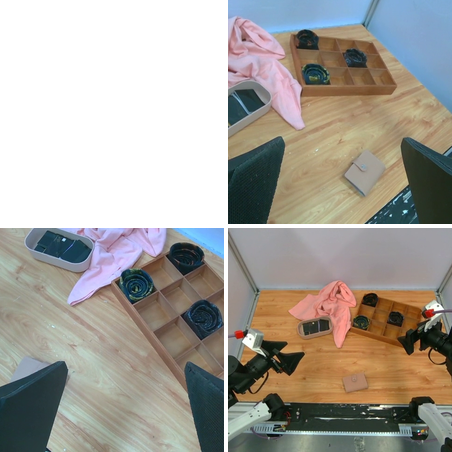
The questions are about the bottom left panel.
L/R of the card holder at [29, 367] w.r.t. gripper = left
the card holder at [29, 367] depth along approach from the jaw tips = 6.6 in
